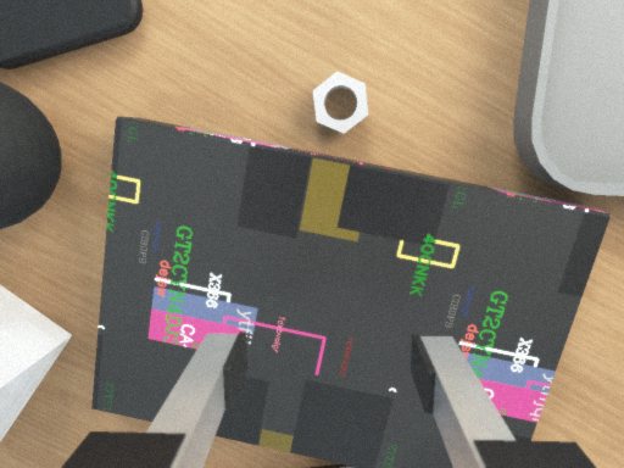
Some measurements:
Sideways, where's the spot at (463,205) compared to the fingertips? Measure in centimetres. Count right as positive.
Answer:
+4.8
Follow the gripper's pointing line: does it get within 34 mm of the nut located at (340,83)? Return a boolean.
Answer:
false
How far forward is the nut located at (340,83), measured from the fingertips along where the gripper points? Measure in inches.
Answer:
1.8
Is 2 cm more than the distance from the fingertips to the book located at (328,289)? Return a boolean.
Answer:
false
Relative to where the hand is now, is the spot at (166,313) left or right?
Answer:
left
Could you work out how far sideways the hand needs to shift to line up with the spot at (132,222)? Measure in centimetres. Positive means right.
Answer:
-7.6
